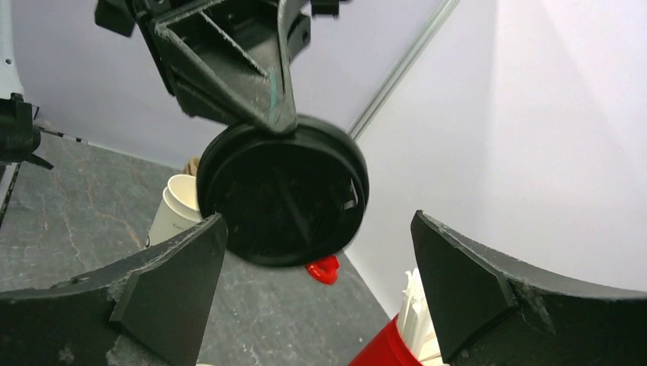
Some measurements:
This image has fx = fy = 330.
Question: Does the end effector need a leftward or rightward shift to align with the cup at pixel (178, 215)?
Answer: Left

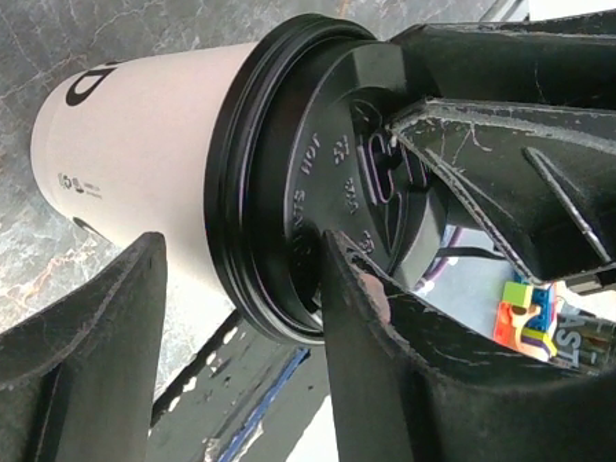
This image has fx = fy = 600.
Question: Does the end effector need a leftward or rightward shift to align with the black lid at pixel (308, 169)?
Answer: Right

